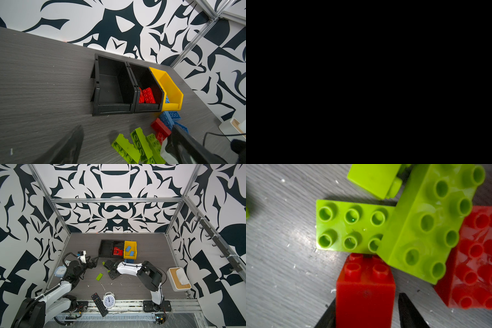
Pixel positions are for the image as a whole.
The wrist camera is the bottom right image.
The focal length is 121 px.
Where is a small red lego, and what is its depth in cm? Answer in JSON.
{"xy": [366, 298], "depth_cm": 6.4}
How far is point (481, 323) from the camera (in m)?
0.106
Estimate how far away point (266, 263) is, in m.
0.094
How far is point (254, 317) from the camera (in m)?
0.104
